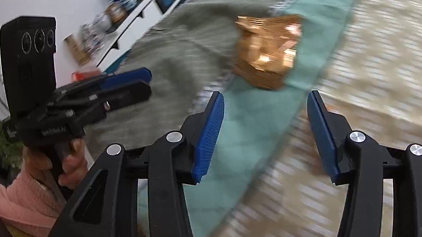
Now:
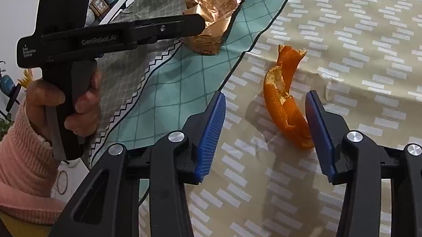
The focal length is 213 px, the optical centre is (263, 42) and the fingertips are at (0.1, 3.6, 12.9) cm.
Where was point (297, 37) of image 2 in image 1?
[361, 74]
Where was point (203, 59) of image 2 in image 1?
[264, 94]
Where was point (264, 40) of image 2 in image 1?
[328, 76]
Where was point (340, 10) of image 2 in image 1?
[397, 46]
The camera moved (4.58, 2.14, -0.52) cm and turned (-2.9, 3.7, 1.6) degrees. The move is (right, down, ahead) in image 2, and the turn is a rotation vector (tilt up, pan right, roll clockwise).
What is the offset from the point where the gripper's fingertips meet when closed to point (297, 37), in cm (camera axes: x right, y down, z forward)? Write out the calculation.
In image 1: (361, 74)
Lens distortion: too large to triangulate
Depth by eye ≈ 18.2 cm
Right of the camera = (x − centre x) × depth / focal length = (297 − 263) × 18.2 / 213 = 2.9 cm
Down from the camera = (y − centre y) × depth / focal length = (37 − 42) × 18.2 / 213 = -0.4 cm
Offset = (right, down, depth) − fingertips = (2.9, -0.4, 18.2) − (0.1, 3.6, 12.9) = (2.8, -4.0, 5.3) cm
Between the fingers? no
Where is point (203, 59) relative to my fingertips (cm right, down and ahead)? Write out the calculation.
In image 1: (264, 94)
Lens distortion: small
Without the rotation = (264, 94) rotated by (2.9, -3.7, -1.6) degrees = (252, 83)
Parallax in x = 252 − 203 = 49 px
Pixels from centre = 252 − 263 = -11 px
Depth = (focal length × move right − pixels from centre × move ahead) / parallax = (213 × 4.58 − (-11) × (-0.52)) / 49 = (975.54 − 5.72) / 49 = 969.82 / 49 = 19.8 cm
Right of the camera ≈ -5.8 cm
Down from the camera ≈ 1.6 cm
Offset = (right, down, depth) − fingertips = (-5.8, 1.6, 19.8) − (0.1, 3.6, 12.9) = (-5.9, -2.0, 6.9) cm
Between the fingers? no
